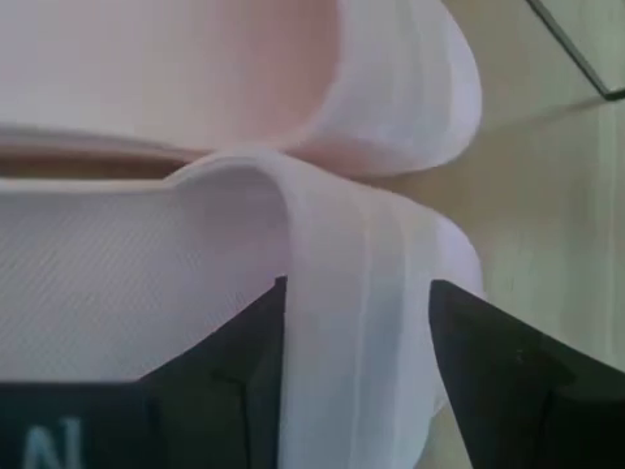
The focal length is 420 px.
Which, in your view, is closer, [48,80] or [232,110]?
[48,80]

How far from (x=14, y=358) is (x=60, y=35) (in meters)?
0.087

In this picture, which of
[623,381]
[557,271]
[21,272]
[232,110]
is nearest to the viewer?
[623,381]

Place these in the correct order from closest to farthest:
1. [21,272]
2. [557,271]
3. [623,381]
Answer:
[623,381] < [21,272] < [557,271]

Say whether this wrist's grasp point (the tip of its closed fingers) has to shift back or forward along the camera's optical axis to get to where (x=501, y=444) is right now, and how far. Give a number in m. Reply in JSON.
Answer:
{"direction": "back", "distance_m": 0.041}

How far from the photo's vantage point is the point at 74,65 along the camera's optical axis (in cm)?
12.1

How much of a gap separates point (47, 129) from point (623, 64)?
0.489 meters

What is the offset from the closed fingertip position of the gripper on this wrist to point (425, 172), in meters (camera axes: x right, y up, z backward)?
(0.041, 0.049, -0.098)

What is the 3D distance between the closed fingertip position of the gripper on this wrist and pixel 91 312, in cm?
7.6

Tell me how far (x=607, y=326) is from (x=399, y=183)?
26.4 cm

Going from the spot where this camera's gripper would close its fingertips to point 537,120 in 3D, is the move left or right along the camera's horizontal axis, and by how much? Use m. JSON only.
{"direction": "right", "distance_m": 0.142}

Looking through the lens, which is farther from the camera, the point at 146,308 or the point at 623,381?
the point at 146,308

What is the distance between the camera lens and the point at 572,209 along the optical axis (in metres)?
0.309

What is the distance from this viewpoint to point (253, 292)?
0.137 m

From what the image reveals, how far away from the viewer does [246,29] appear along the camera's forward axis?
155 millimetres

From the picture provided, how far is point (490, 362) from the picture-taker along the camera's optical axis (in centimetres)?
7.0

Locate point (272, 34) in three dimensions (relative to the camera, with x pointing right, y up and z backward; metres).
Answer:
(-0.015, 0.076, -0.161)

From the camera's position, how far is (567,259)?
11.65 inches

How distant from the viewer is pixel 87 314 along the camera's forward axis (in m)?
0.118

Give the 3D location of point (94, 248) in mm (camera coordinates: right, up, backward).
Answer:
(-60, -4, -120)

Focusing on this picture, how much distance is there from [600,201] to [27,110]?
392 mm

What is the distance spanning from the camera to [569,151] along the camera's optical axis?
0.314 meters

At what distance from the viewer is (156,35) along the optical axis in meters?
0.136

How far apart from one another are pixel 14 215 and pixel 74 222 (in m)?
0.013

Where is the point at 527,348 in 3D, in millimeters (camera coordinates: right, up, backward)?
(34, -18, -66)
